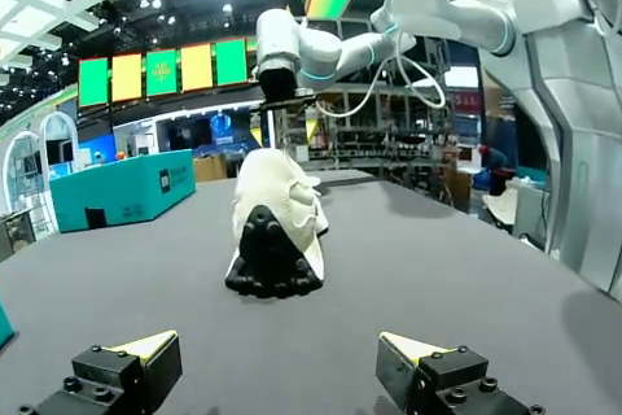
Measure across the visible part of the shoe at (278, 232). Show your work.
Real span ≈ 11.8 cm
Edge pixels: (272, 295), (287, 156)
Span in pixels = √((287 - 272)² + (295 - 156)²) = 140 px
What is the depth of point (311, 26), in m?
1.999
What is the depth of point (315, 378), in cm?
14.3
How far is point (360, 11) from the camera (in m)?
3.946
